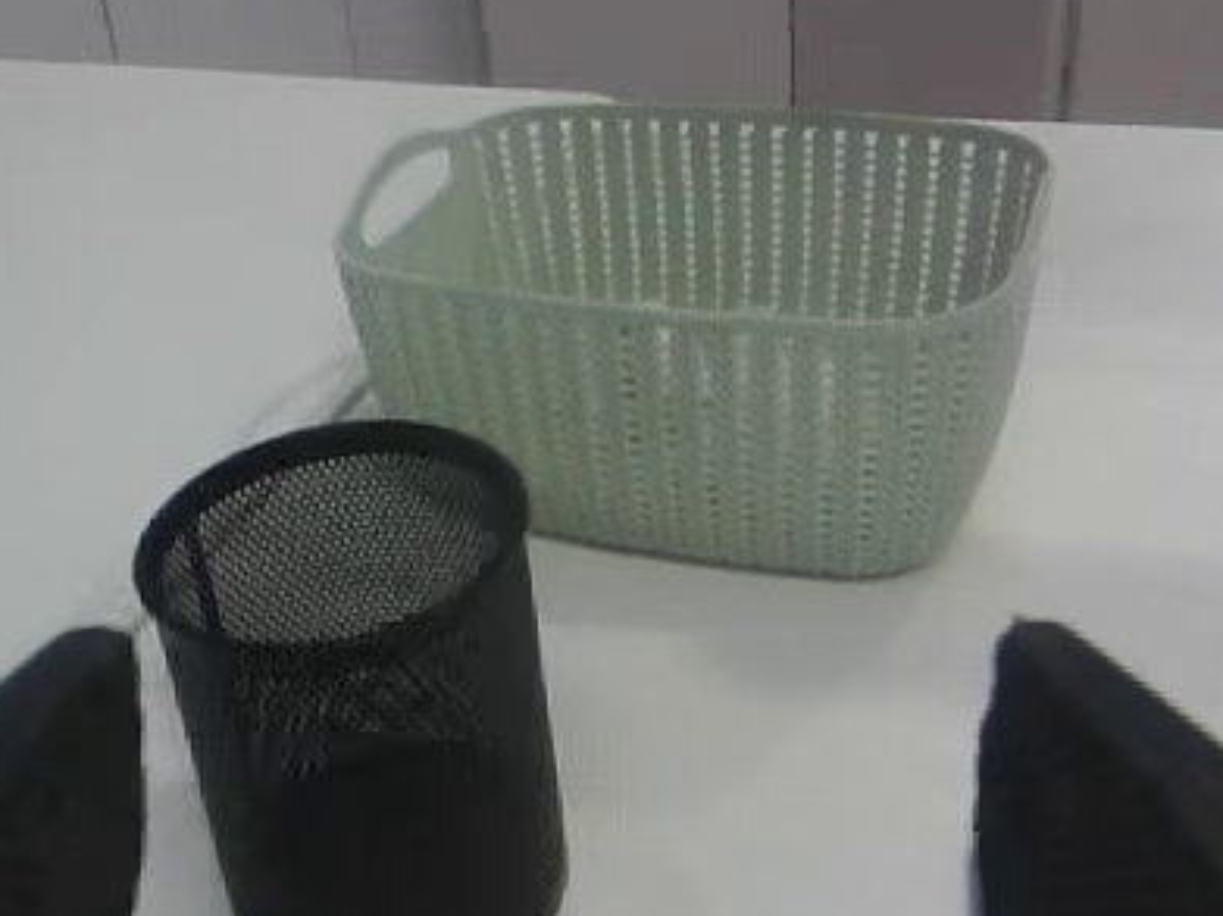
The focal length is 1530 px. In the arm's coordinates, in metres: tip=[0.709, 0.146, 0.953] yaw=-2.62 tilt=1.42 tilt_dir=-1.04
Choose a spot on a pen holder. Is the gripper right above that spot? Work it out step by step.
Pen holder: pixel (361, 711)
Going straight down, the gripper lands: below the image
Offset right in the image ~ -0.048 m
Offset up in the image ~ 0.135 m
Image right, in the arm's axes = (cos(yaw), sin(yaw)) = (cos(-2.62), sin(-2.62)) = (-0.867, -0.498)
Image up, in the arm's axes = (-sin(yaw), cos(yaw)) = (0.498, -0.867)
Move = offset right * image right + offset up * image up = -0.048 * (-0.867, -0.498) + 0.135 * (0.498, -0.867) = (0.109, -0.093) m
New position = tip + move = (0.709, 0.146) + (0.109, -0.093) = (0.818, 0.053) m
Length of the move = sqrt(0.109**2 + (-0.093)**2) = 0.143 m
Lined up (within 0.02 m)? 0.143 >= 0.02, so no
